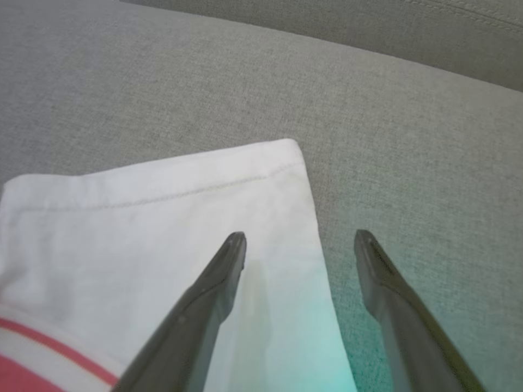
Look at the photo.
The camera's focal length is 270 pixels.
<question>Would you say the spot at (x=496, y=181) or the back cushion at (x=436, y=33) is farther from the camera?</question>
<answer>The back cushion at (x=436, y=33)</answer>
<question>Range to the spot at (x=224, y=150)? A rough figure will do. Spell it out.</question>
<answer>Fourteen centimetres</answer>
<question>i need the depth for the spot at (x=155, y=83)
A rough figure will do. Spell it out.</question>
<answer>Sixteen centimetres</answer>
<question>Give me the range from the camera to the spot at (x=407, y=164). A rough figure will do. Spell it out.</question>
<answer>Thirteen centimetres</answer>
<question>Estimate the distance from the camera to the spot at (x=496, y=213). A rough figure will do. Spell it out.</question>
<answer>Twelve centimetres</answer>
